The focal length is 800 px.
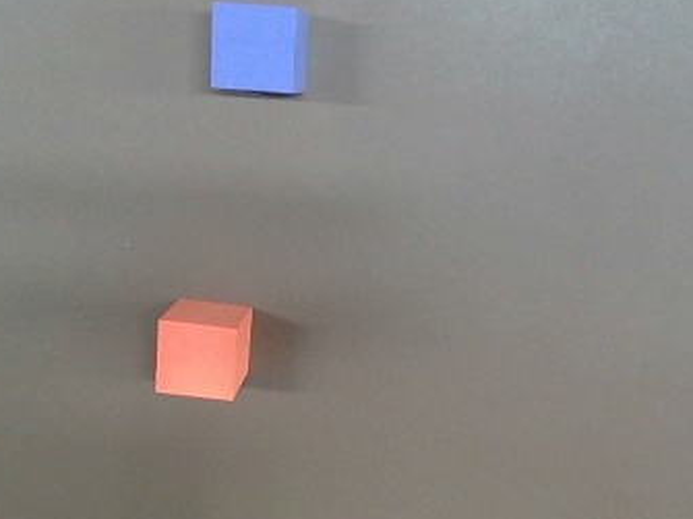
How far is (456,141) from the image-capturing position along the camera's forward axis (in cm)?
63.4

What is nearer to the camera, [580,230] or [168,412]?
[580,230]

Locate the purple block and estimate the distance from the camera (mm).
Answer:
[255, 44], 576 mm

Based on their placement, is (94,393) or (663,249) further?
(94,393)

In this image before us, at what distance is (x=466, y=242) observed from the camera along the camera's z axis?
0.65 metres

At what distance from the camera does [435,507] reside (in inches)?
28.03

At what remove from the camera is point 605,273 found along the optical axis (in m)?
0.65

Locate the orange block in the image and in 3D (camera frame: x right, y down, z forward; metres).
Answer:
(203,350), at (-0.110, 0.071, 0.635)

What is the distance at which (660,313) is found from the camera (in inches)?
25.49

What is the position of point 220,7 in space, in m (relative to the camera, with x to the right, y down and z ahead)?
(-0.089, -0.179, 0.574)

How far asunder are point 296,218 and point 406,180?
0.10 metres

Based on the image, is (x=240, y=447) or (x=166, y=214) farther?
(x=240, y=447)

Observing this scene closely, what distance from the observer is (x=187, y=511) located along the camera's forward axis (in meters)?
0.74

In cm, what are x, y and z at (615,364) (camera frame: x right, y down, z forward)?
(22.8, 8.9, 66.2)

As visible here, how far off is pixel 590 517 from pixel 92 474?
450 millimetres

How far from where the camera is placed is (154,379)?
71.2 cm

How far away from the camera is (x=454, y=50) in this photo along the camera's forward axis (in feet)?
2.03

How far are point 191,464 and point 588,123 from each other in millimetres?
452

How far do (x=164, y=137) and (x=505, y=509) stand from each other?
1.426ft
